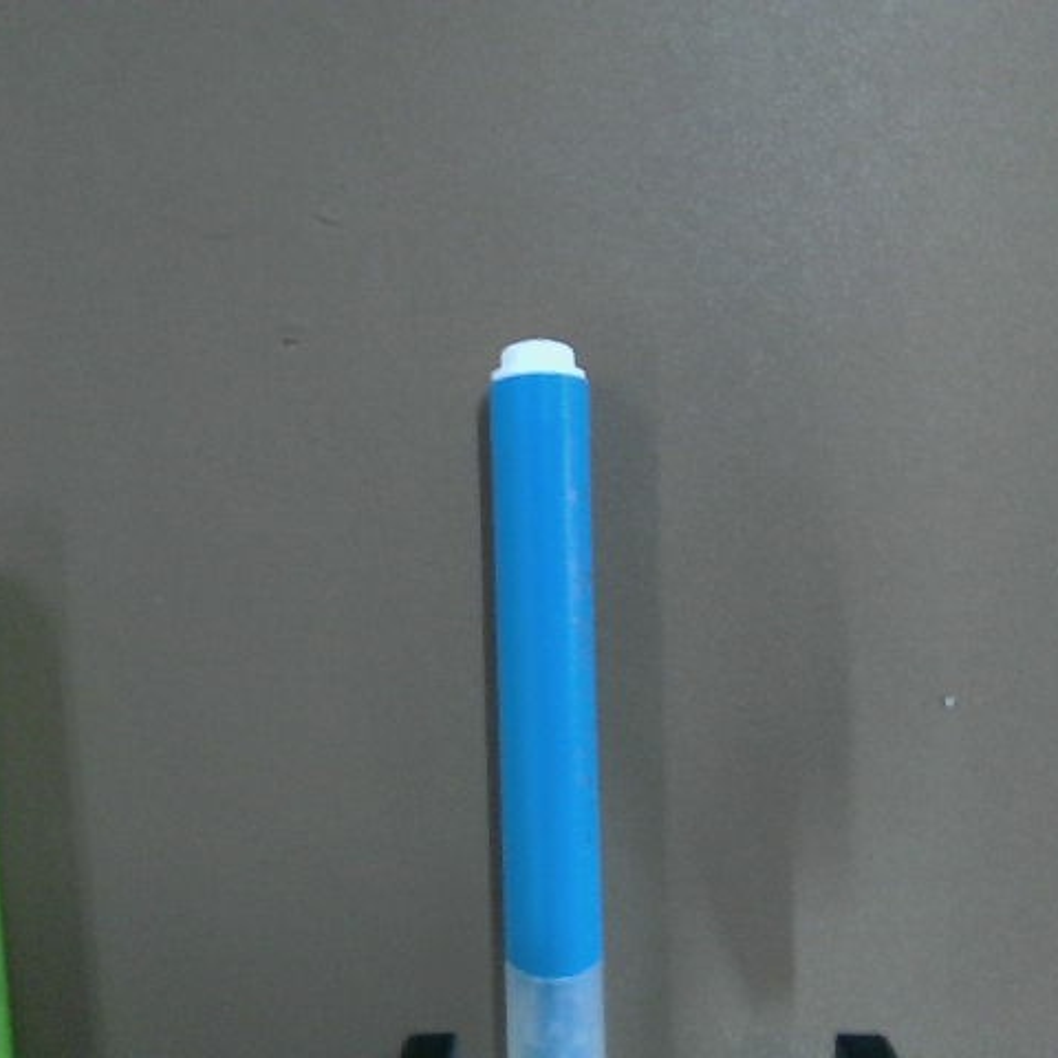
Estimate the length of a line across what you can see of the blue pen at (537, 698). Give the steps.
Physical size ≈ 1.5 cm
Endpoints: (500, 700), (594, 697)
Apparent size = sqrt((594 - 500)^2 + (700 - 697)^2) = 94 px
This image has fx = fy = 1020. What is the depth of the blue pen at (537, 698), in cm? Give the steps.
Distance = focal length * physical size / apparent size = 1020 * 1.5 / 94 = 16.3 cm
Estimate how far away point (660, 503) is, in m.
0.17
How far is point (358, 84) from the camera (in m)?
0.17
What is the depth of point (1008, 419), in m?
0.17
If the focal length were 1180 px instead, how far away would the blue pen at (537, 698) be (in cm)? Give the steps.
Distance = focal length * physical size / apparent size = 1180 * 1.5 / 94 = 18.8 cm
